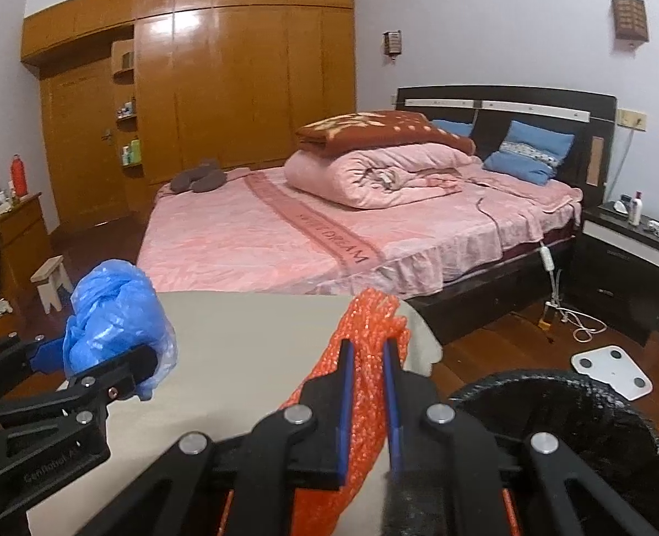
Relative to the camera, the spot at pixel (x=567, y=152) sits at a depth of 52.5 inches.
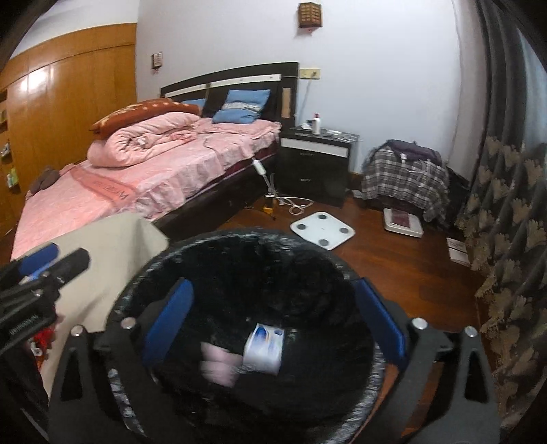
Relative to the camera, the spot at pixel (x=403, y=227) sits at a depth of 45.2 inches.
